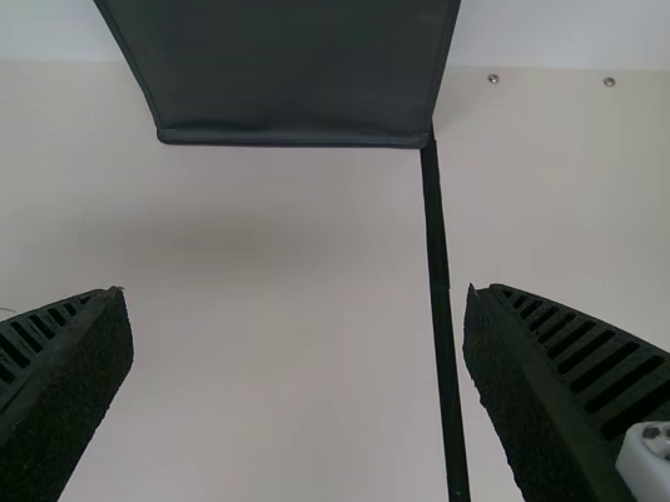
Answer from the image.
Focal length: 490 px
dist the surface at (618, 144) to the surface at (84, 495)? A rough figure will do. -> ~62 cm
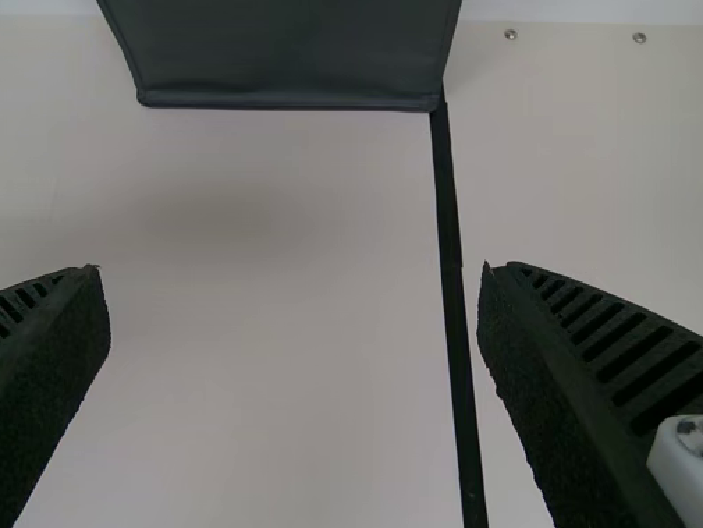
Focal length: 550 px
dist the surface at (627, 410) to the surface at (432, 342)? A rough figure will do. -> ~37 cm
